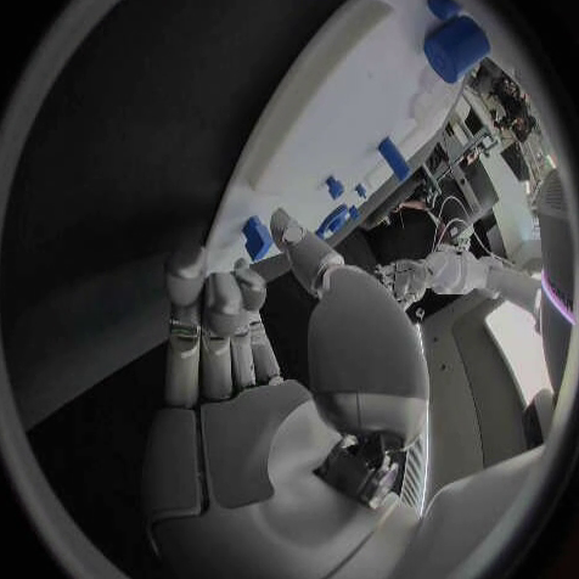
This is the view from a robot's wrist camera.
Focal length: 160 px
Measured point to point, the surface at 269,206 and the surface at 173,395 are 13 cm apart.
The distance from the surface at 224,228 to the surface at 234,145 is 5 cm.
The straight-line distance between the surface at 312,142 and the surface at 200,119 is 6 cm.
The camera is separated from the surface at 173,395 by 6 cm.
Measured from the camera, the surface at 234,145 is 7 cm away.
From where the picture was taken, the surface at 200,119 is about 5 cm away.
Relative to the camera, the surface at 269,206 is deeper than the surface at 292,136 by 7 cm.
